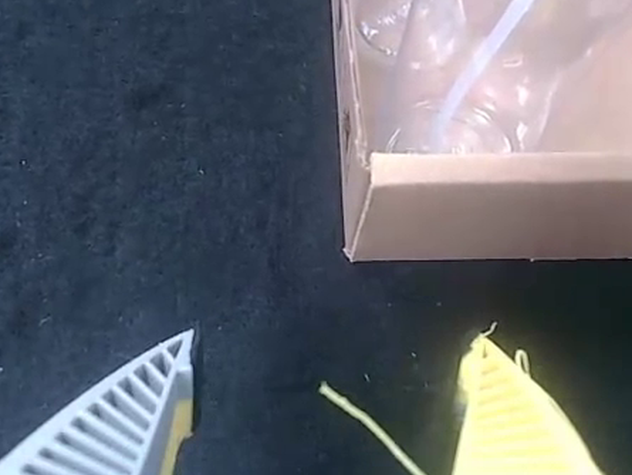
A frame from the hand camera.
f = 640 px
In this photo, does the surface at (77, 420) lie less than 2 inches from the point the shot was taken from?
no

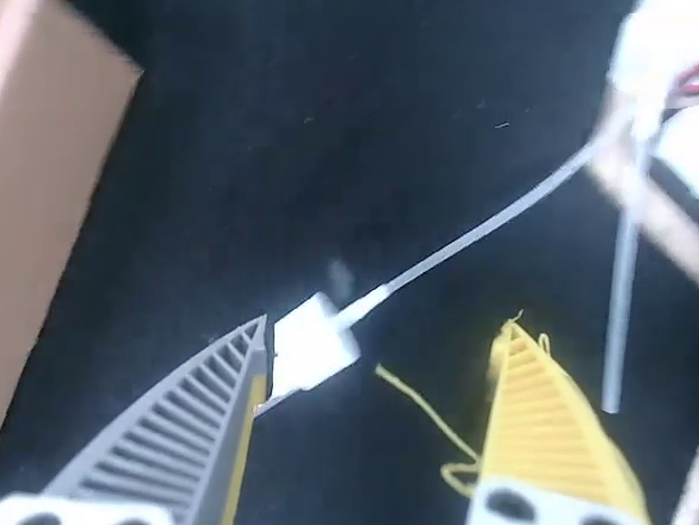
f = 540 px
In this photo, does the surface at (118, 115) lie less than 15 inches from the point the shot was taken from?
yes

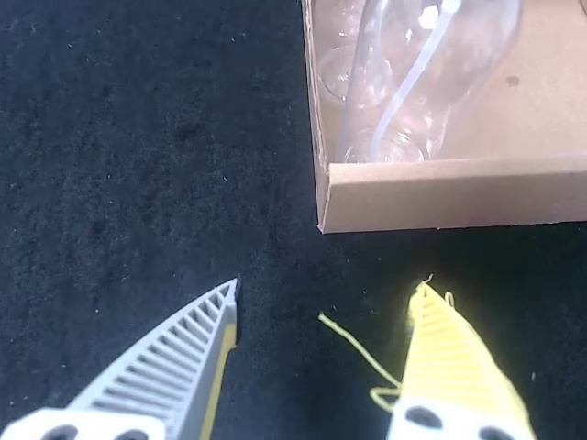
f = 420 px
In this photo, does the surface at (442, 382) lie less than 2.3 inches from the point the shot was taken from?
no

